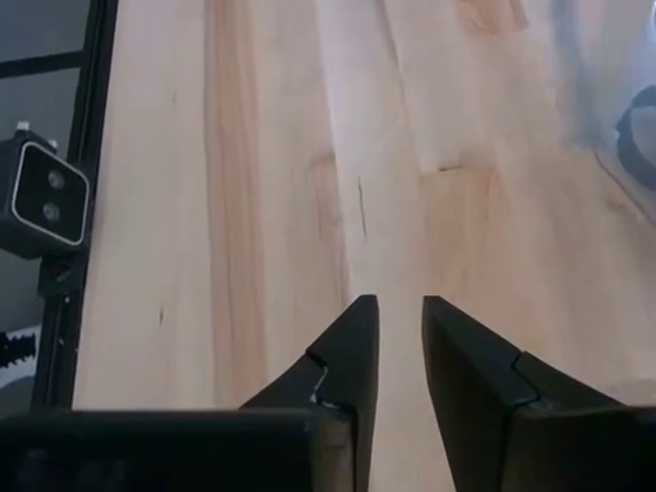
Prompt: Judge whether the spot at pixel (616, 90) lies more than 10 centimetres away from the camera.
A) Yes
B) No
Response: A) Yes

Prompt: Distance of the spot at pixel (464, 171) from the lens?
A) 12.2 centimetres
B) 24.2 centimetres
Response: B) 24.2 centimetres

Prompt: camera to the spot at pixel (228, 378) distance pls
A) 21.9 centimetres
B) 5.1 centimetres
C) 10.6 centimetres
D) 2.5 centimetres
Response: A) 21.9 centimetres

